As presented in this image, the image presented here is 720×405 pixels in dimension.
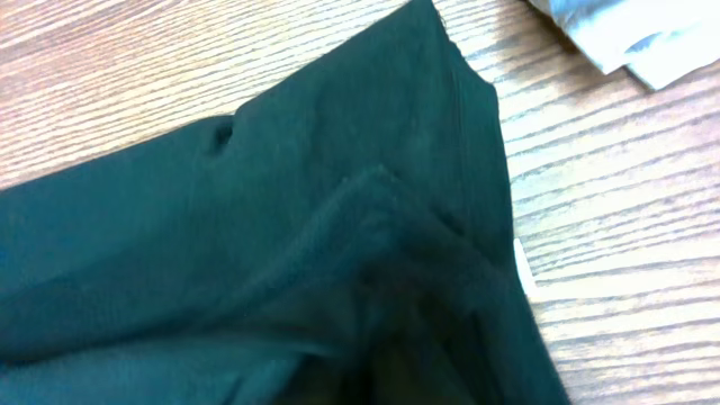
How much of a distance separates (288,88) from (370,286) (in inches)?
4.51

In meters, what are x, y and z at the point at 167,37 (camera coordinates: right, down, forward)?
(-0.116, -0.100, 0.222)

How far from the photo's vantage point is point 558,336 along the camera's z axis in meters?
0.169

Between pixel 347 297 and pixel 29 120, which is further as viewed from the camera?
pixel 29 120

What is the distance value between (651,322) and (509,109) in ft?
0.383

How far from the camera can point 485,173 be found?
179 mm

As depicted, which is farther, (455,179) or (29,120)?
(29,120)

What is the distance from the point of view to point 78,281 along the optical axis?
0.673 feet

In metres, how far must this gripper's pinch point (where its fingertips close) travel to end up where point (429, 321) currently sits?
0.090

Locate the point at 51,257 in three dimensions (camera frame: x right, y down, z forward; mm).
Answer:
(-178, 33, 210)

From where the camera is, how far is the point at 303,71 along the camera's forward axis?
0.659 feet

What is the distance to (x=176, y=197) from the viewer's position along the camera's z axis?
201 mm

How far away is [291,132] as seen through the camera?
19.5 centimetres

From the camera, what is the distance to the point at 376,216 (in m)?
0.182

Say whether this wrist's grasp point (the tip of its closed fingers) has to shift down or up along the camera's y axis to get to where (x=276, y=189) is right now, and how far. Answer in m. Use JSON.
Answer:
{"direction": "up", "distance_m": 0.041}

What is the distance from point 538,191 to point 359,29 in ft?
0.418

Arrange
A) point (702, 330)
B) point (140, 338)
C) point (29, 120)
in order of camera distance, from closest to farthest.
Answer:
point (702, 330)
point (140, 338)
point (29, 120)

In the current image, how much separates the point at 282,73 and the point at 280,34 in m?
0.024

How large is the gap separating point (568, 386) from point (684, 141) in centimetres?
12.5

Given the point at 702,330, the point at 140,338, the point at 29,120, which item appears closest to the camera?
the point at 702,330

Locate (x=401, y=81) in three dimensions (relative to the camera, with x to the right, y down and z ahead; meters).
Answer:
(0.023, -0.062, 0.190)

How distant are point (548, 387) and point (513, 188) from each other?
3.63 inches

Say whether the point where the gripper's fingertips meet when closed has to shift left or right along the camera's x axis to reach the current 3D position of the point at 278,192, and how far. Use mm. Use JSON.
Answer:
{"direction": "left", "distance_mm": 41}

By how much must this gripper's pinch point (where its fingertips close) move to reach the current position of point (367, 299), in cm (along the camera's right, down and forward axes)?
(0.5, 1.4, 8.5)

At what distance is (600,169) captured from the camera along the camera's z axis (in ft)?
0.565

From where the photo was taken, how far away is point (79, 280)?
20.5 cm
